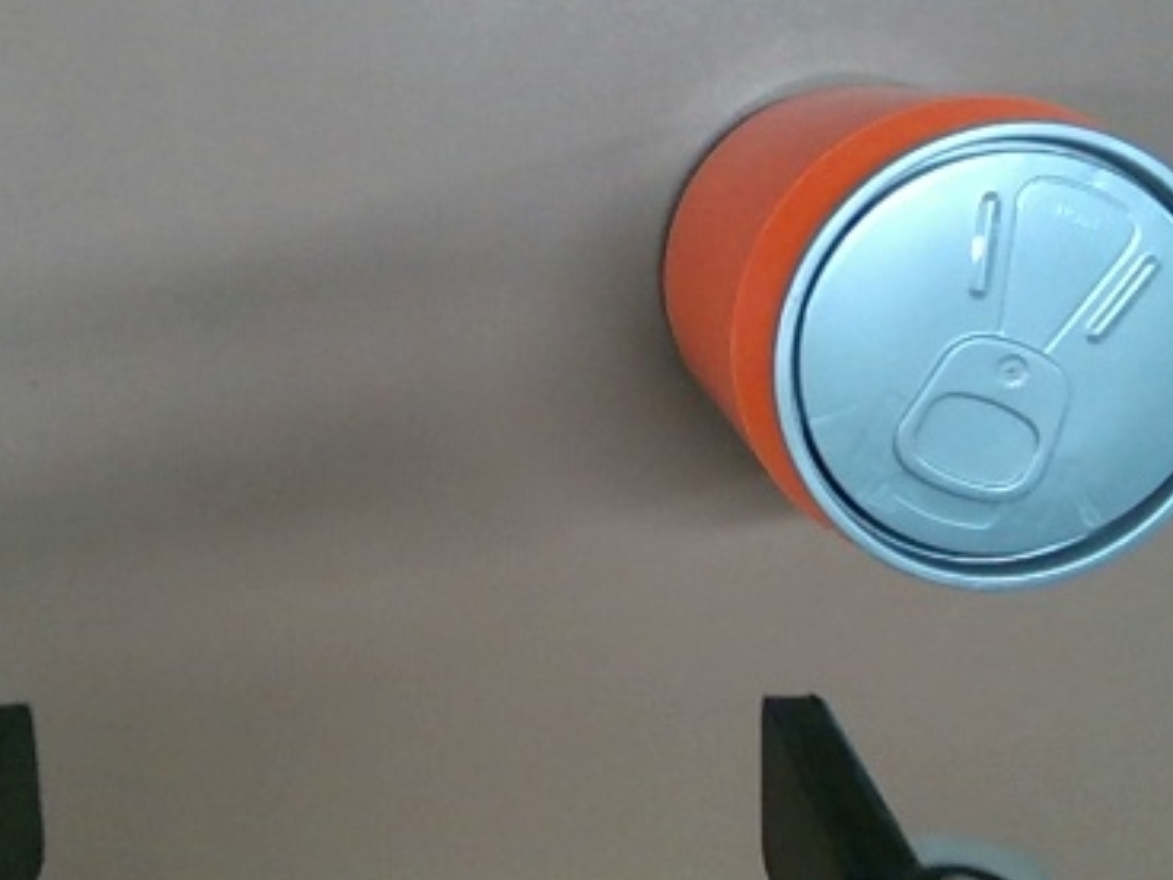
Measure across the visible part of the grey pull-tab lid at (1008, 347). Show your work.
Real size ≈ 16.0 cm
Opposite edges: (890, 170), (1134, 536)
Size in the image = √((1134 − 890)² + (536 − 170)²) = 440 px
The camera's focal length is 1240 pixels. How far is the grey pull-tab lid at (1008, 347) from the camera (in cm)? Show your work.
Distance from the camera = focal length × real size ÷ size in the image = 1240 × 16.0 ÷ 440 = 45.1 cm
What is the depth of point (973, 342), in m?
0.425
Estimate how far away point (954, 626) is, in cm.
65.9
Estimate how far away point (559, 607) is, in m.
0.658
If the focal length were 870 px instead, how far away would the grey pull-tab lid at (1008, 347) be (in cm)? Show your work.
Distance from the camera = focal length × real size ÷ size in the image = 870 × 16.0 ÷ 440 = 31.6 cm
